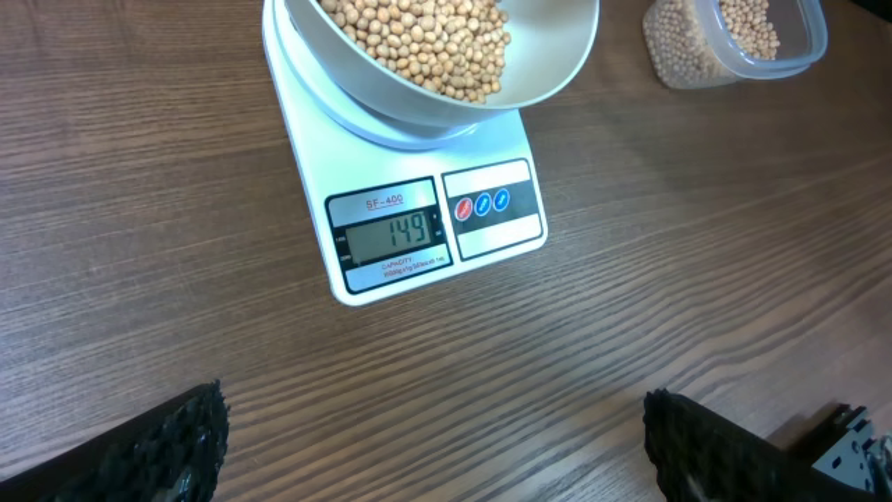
The approach-axis offset between the TCP and the scale near (425, 197) is 19 centimetres.
The separation between the fingertips and the white bowl near (552, 25) measures 24 centimetres.
The lateral correction needed for the scale near (425, 197) is to the left.
